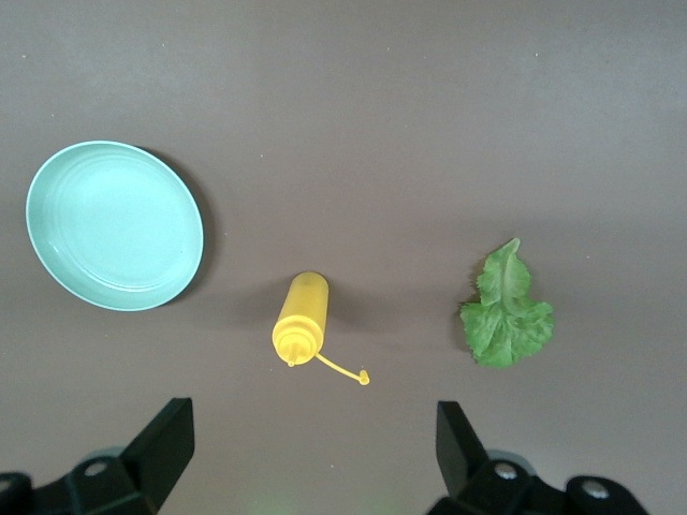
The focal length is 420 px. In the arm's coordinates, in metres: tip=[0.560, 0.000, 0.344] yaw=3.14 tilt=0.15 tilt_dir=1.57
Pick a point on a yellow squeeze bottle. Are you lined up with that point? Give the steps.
Yellow squeeze bottle: pixel (298, 329)
Going straight down, the gripper lands at: (333, 232)
Offset right in the picture ≈ -0.030 m
Offset up in the picture ≈ -0.058 m
Picture right, in the arm's axes = (cos(yaw), sin(yaw)) = (cos(3.14), sin(3.14)) = (-1.000, 0.002)
Picture up, in the arm's axes = (-sin(yaw), cos(yaw)) = (-0.002, -1.000)
Move = offset right × picture right + offset up × picture up = -0.030 × (-1.000, 0.002) + (-0.058) × (-0.002, -1.000) = (0.030, 0.058) m
New position = tip + move = (0.560, 0.000) + (0.030, 0.058) = (0.590, 0.058) m
Distance to move = √(0.030² + 0.058²) = 0.065 m
Lined up (within 0.02 m)? 0.065 ≥ 0.02, so no
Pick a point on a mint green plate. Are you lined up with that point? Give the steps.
Mint green plate: pixel (115, 225)
Going straight down, the gripper lands at: (333, 232)
Offset right in the picture ≈ -0.258 m
Offset up in the picture ≈ 0.014 m
Picture right, in the arm's axes = (cos(yaw), sin(yaw)) = (cos(3.14), sin(3.14)) = (-1.000, 0.002)
Picture up, in the arm's axes = (-sin(yaw), cos(yaw)) = (-0.002, -1.000)
Move = offset right × picture right + offset up × picture up = -0.258 × (-1.000, 0.002) + 0.014 × (-0.002, -1.000) = (0.258, -0.015) m
New position = tip + move = (0.560, 0.000) + (0.258, -0.015) = (0.818, -0.015) m
Distance to move = √(0.258² + (-0.015)²) = 0.258 m
Lined up (within 0.02 m)? 0.258 ≥ 0.02, so no
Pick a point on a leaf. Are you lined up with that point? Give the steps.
Leaf: pixel (509, 326)
Going straight down, the gripper lands at: (333, 232)
Offset right in the picture ≈ 0.219 m
Offset up in the picture ≈ -0.123 m
Picture right, in the arm's axes = (cos(yaw), sin(yaw)) = (cos(3.14), sin(3.14)) = (-1.000, 0.002)
Picture up, in the arm's axes = (-sin(yaw), cos(yaw)) = (-0.002, -1.000)
Move = offset right × picture right + offset up × picture up = 0.219 × (-1.000, 0.002) + (-0.123) × (-0.002, -1.000) = (-0.219, 0.123) m
New position = tip + move = (0.560, 0.000) + (-0.219, 0.123) = (0.341, 0.123) m
Distance to move = √((-0.219)² + 0.123²) = 0.251 m
Lined up (within 0.02 m)? 0.251 ≥ 0.02, so no
